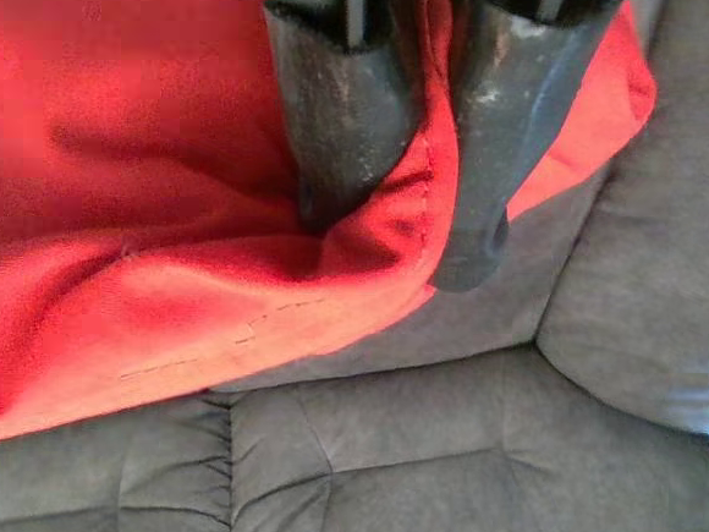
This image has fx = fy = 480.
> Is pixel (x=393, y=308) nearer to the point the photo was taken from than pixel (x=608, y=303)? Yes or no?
Yes.
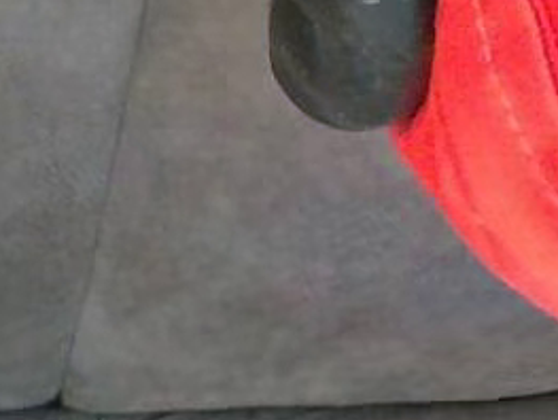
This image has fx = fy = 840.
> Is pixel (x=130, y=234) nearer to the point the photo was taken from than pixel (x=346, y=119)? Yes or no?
No.
